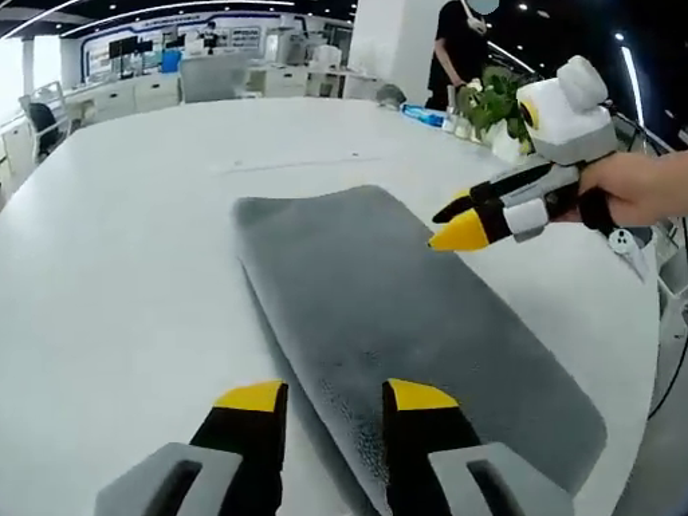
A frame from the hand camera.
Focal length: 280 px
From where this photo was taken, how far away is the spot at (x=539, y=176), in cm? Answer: 19.5 centimetres.
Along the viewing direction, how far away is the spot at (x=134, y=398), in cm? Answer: 12.4 centimetres.
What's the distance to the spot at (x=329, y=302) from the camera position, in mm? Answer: 188 millimetres.
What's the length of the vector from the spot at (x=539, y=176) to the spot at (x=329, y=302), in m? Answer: 0.204 metres.
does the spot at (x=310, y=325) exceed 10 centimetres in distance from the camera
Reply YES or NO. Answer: YES.
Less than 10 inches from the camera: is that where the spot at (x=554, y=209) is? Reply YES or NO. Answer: YES.
